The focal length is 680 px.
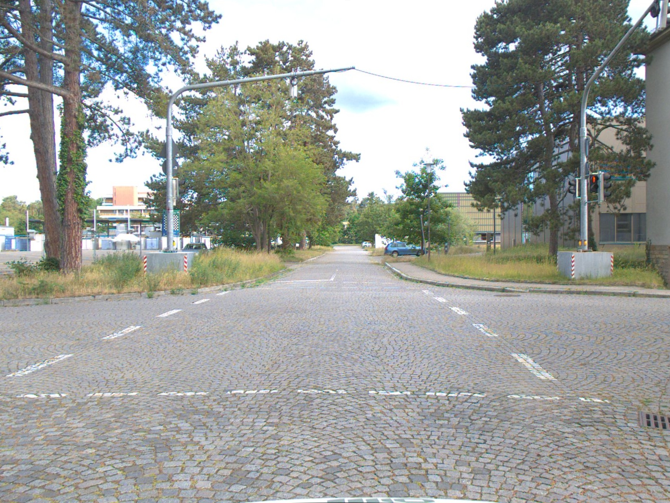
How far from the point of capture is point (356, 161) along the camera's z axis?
215ft

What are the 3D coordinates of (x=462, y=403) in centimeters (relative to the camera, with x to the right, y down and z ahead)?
(120, 135, 633)

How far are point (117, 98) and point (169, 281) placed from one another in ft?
34.9

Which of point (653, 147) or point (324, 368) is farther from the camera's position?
point (653, 147)

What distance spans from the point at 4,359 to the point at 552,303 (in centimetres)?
1135

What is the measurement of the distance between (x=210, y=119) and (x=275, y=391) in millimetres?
50696

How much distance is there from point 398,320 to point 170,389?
615 centimetres

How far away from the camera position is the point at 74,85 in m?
22.2

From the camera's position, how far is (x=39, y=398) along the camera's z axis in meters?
6.73

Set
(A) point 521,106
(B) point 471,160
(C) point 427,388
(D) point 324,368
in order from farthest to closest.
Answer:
(B) point 471,160
(A) point 521,106
(D) point 324,368
(C) point 427,388

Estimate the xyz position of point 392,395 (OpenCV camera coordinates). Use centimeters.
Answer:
(56, 133, 659)

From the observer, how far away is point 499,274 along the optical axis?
25.6 m

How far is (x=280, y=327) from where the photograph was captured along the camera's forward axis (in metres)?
11.6

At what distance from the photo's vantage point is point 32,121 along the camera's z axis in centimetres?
2280

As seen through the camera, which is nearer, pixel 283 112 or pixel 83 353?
pixel 83 353

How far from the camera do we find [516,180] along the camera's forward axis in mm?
37082

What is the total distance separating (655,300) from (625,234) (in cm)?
5121

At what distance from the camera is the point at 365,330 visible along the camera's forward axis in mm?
10940

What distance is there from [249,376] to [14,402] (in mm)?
2328

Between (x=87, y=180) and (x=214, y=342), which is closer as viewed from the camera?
(x=214, y=342)

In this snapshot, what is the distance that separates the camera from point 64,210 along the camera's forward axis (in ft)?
74.0

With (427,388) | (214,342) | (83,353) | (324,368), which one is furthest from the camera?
(214,342)

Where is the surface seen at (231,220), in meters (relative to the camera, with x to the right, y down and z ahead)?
(-8.70, -2.50, 57.13)
